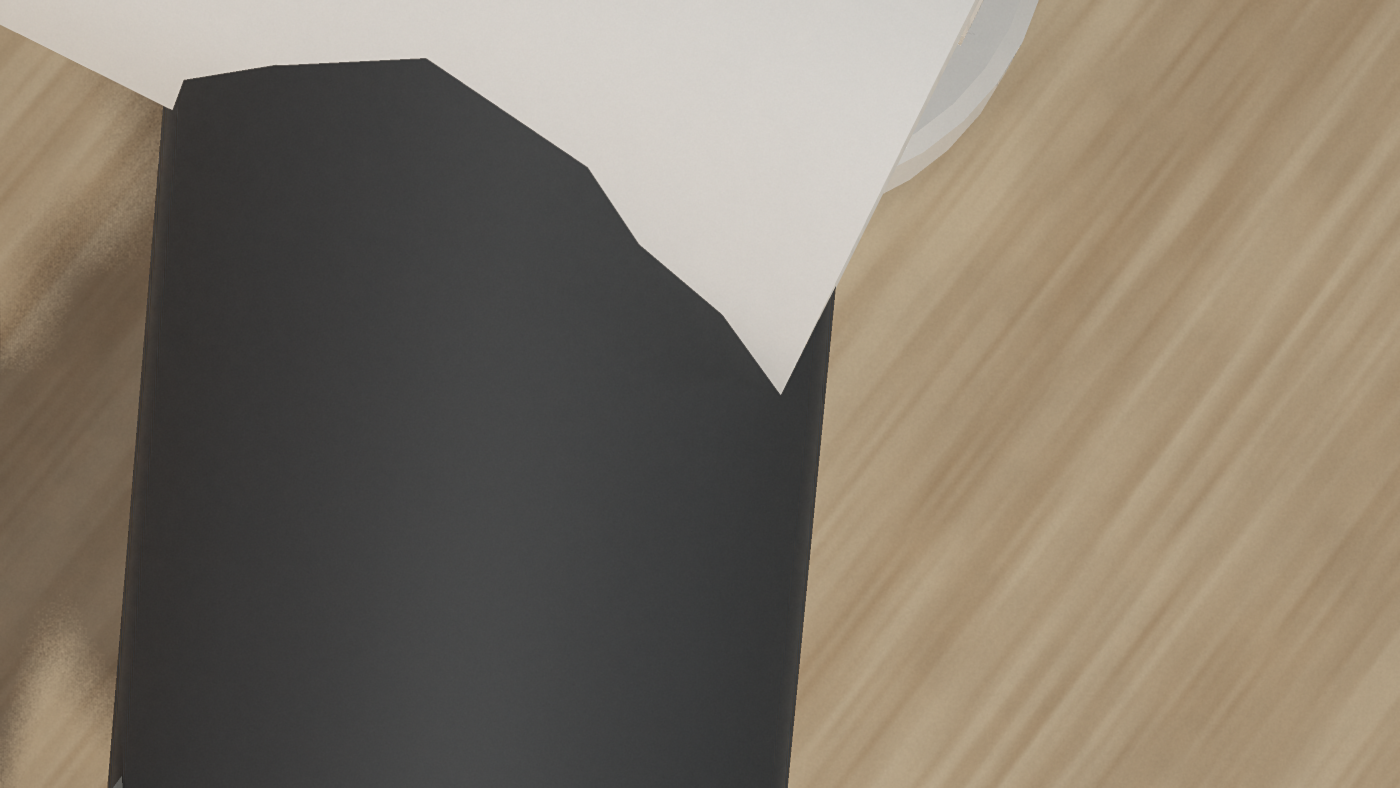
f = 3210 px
<question>Looking from the camera, how much further away is point (1249, 568) than point (755, 306)?</question>
<answer>41cm</answer>
<question>So how far is point (125, 446) from point (988, 26)?</question>
<answer>22cm</answer>
<question>Which is farther from the spot the photo was taken from, point (683, 114) or point (988, 26)?</question>
<answer>Point (988, 26)</answer>
<question>depth of point (398, 25)</question>
<answer>33cm</answer>
<question>How far from the camera would you say point (1331, 240) is?</question>
<answer>75cm</answer>
<question>Using depth, how far is point (755, 306) from point (1249, 568)?</question>
<answer>43cm</answer>
